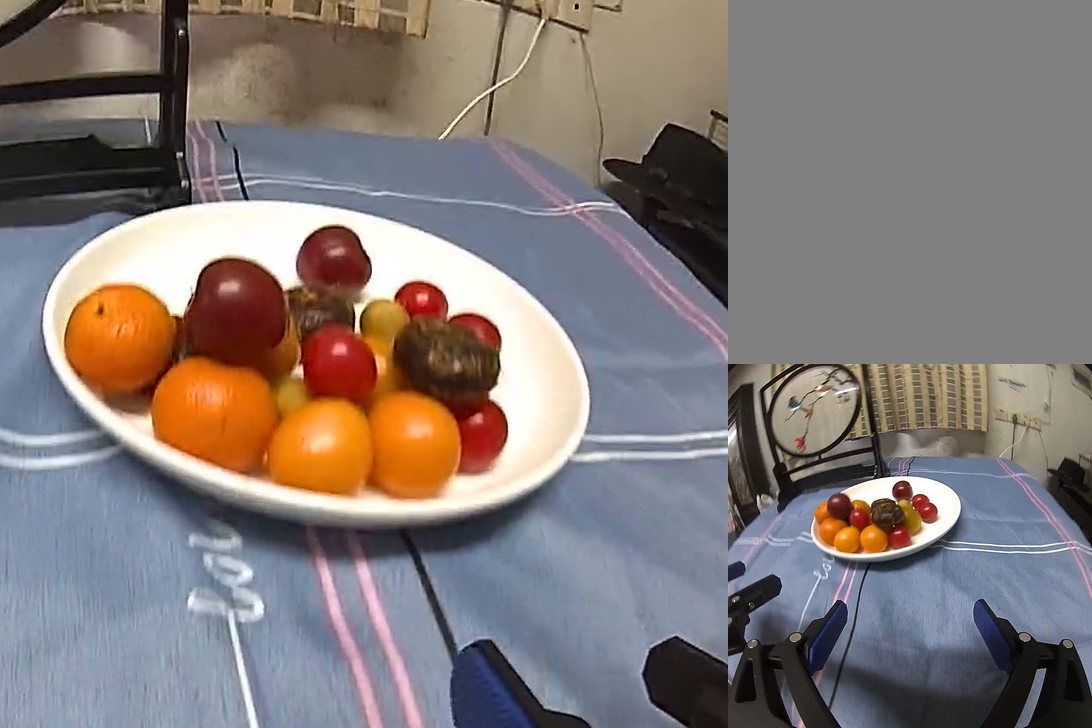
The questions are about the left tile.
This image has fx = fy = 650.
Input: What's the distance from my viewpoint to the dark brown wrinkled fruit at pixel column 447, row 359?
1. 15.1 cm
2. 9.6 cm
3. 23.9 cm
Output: 3
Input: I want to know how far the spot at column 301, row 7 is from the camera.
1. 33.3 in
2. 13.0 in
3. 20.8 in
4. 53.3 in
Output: 1
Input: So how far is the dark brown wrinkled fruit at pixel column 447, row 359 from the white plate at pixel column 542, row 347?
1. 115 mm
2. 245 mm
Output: 1
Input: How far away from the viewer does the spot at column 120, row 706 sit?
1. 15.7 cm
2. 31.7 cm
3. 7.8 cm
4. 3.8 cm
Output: 1
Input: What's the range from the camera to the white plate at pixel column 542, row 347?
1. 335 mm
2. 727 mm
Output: 1
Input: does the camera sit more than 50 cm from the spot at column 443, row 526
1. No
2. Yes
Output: 1
